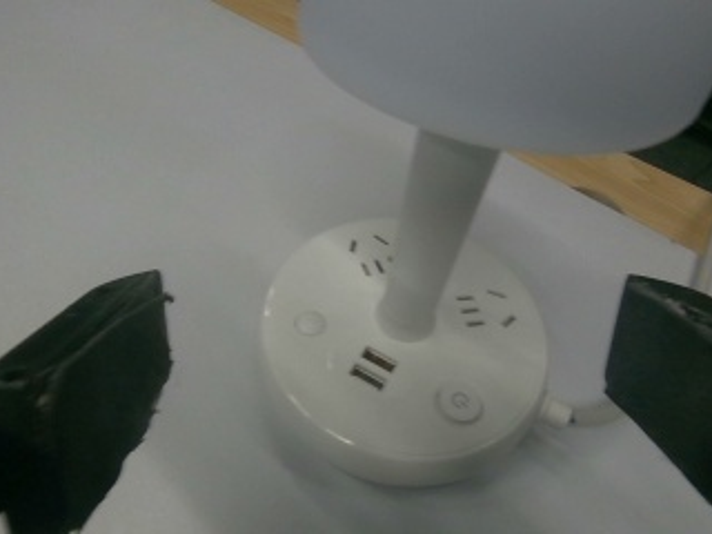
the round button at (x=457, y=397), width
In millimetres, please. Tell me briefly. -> 16 mm wide.
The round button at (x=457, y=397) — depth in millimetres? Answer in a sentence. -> That's 174 mm.
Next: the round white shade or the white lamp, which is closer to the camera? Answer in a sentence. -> The round white shade is closer.
